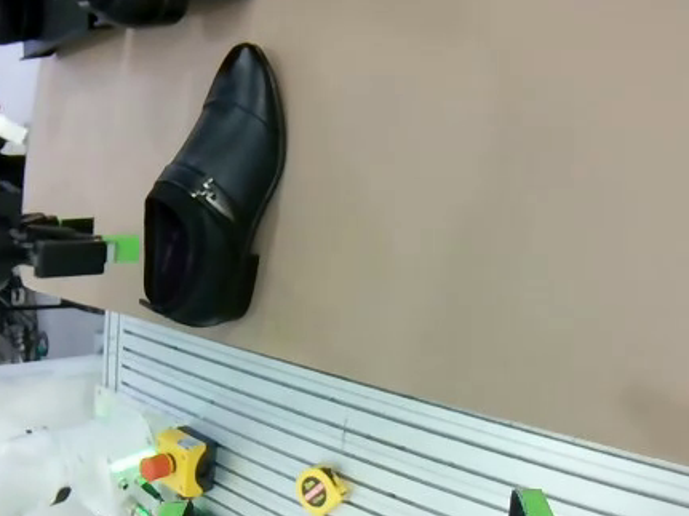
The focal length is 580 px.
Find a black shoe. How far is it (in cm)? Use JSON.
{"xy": [207, 202], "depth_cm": 48.4}
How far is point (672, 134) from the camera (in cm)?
33.2
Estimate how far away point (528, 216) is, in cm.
40.0
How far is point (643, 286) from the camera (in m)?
0.357
